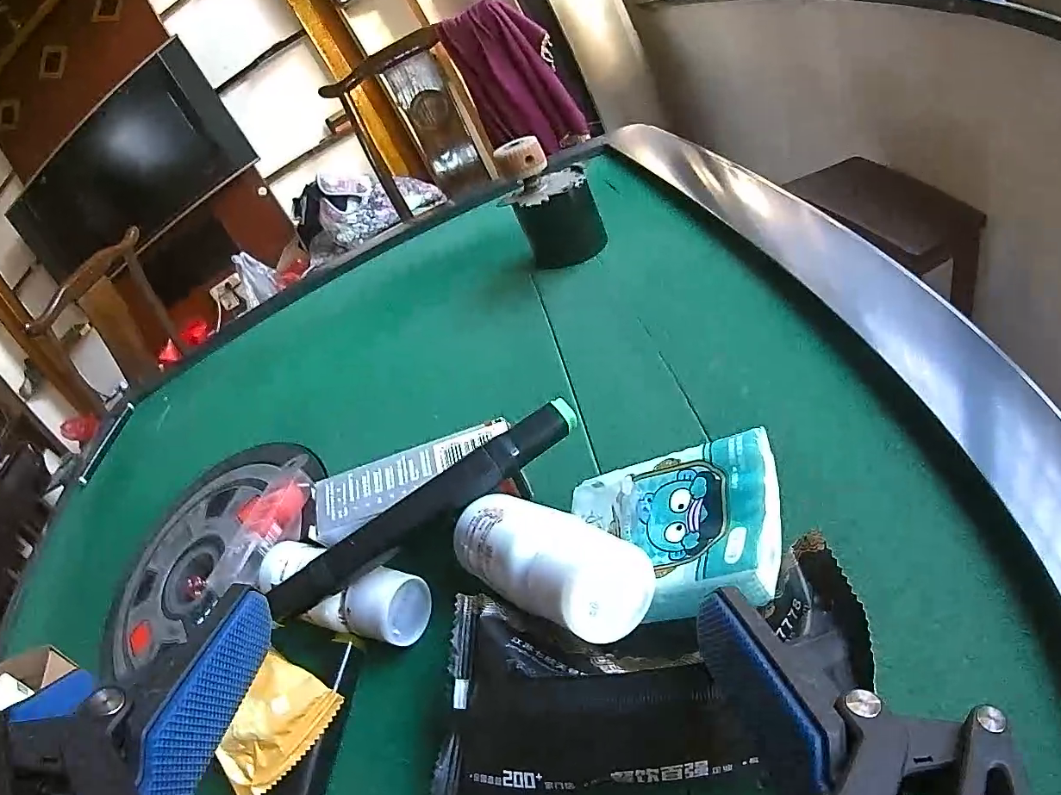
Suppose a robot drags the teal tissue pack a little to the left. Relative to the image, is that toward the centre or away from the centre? toward the centre
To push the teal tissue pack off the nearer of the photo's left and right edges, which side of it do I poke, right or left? left
